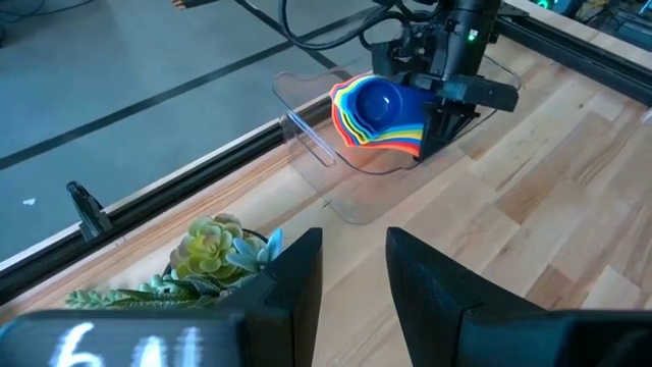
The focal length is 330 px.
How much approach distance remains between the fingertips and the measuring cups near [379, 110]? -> ~10.4 in
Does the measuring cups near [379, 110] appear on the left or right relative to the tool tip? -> Right
